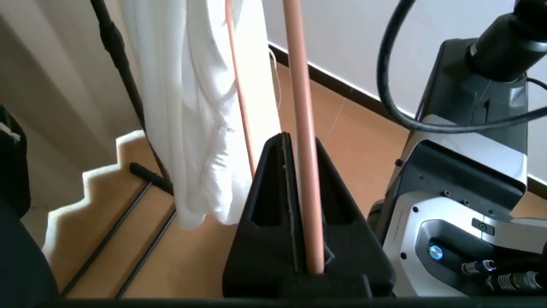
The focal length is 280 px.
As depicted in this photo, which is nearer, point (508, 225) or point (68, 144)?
point (508, 225)

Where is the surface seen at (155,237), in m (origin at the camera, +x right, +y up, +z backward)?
(-0.451, -0.324, -1.083)

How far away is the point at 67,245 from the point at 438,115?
4.083 feet

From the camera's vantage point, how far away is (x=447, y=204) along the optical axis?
359mm

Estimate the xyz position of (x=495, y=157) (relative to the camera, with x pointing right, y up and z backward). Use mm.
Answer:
(312, -5, -381)

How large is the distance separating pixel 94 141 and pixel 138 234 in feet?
1.279

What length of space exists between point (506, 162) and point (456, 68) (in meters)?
0.170

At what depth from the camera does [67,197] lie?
41.71 inches

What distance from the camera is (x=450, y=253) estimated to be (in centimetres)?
34.4

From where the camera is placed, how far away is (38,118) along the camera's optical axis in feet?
2.547

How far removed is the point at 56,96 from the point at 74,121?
0.120m

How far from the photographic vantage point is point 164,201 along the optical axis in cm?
115.9

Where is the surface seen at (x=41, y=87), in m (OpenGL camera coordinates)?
(-0.607, 0.177, -0.731)

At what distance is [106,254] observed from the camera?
103.4 centimetres

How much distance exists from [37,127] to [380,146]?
1.448 metres

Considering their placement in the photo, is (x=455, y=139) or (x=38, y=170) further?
(x=38, y=170)

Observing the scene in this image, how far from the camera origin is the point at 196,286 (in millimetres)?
1031

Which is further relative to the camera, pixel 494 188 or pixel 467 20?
pixel 467 20

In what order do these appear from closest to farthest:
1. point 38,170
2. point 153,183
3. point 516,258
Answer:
point 516,258 < point 38,170 < point 153,183

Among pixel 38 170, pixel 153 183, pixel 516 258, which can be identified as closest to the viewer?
pixel 516 258

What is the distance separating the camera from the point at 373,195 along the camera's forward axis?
135.5cm

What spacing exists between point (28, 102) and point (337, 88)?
1359 mm

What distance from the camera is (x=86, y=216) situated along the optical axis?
1081 millimetres
